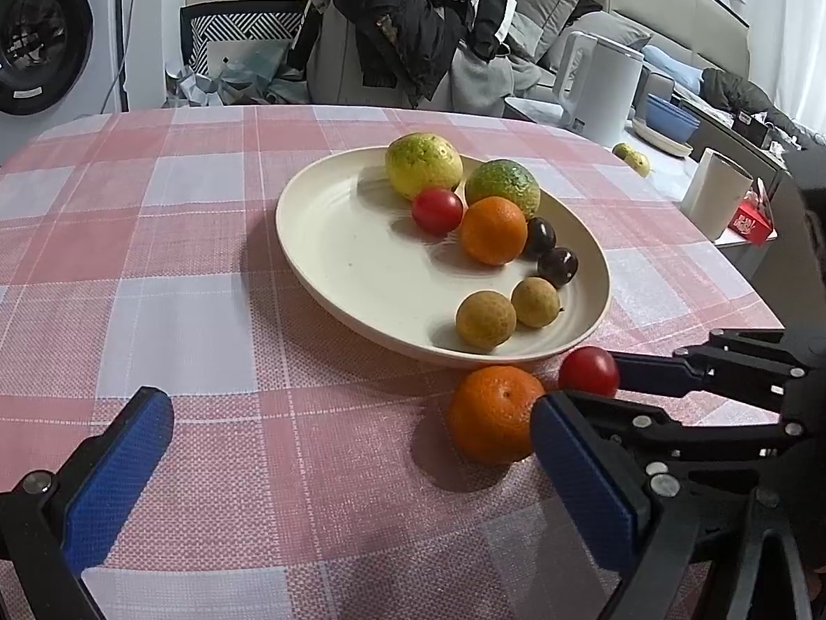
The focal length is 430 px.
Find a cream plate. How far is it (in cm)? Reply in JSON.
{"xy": [353, 243], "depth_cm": 25.2}
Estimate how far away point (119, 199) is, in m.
0.27
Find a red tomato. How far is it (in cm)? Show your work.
Location: (438, 208)
Edge pixels: (432, 234), (441, 188)
Apparent size = sqrt((441 - 432)^2 + (234 - 188)^2) = 47 px
True size: about 2.9 cm
Depth = focal length * true size / apparent size = 430 * 2.9 / 47 = 26.5 cm
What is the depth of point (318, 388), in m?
0.18
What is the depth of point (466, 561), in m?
0.12
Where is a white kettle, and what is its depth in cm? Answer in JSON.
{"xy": [608, 70], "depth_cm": 69.2}
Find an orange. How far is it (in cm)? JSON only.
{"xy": [492, 404], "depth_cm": 14.6}
